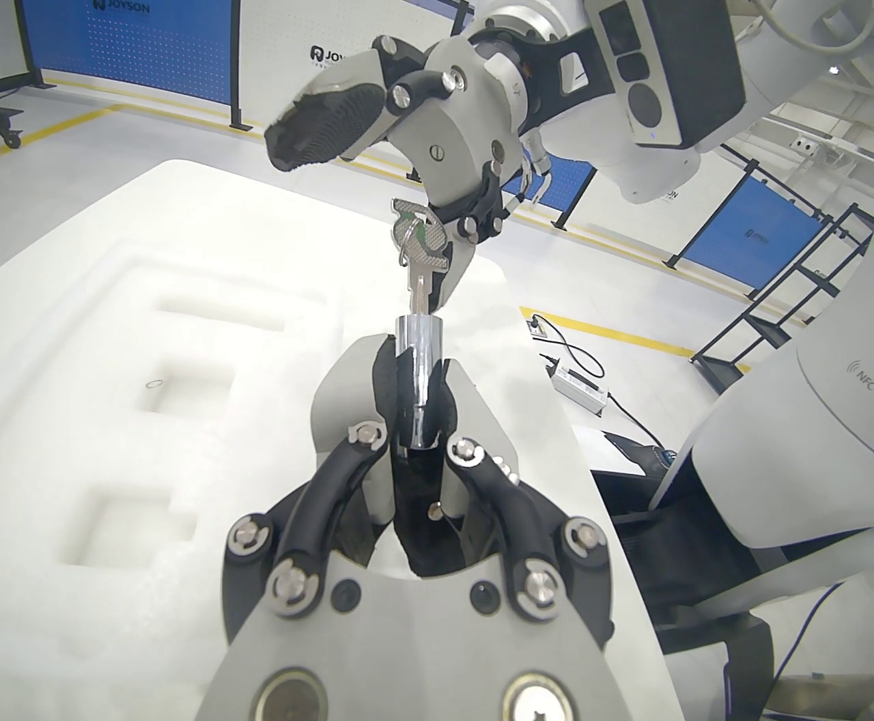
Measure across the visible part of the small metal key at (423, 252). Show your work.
Physical size ≈ 2.0 cm
Endpoints: (399, 259), (445, 247)
Size in pixels = √((445 − 399)² + (259 − 247)²) = 48 px
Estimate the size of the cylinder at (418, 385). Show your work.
Physical size ≈ 5.0 cm
Endpoints: (418, 314), (418, 449)
Size in pixels = 449 − 314 = 135 px
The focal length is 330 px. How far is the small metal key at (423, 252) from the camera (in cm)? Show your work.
Depth = focal length × physical size / size in pixels = 330 × 2.0 / 48 = 13.8 cm
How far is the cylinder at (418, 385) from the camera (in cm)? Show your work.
Depth = focal length × physical size / size in pixels = 330 × 5.0 / 135 = 12.2 cm
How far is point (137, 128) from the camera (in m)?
1.918
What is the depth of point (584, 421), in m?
1.325
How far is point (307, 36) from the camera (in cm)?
202.6
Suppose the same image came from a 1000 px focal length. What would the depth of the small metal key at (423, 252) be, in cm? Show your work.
Depth = focal length × physical size / size in pixels = 1000 × 2.0 / 48 = 41.7 cm
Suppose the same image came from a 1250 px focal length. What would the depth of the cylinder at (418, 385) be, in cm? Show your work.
Depth = focal length × physical size / size in pixels = 1250 × 5.0 / 135 = 46.3 cm
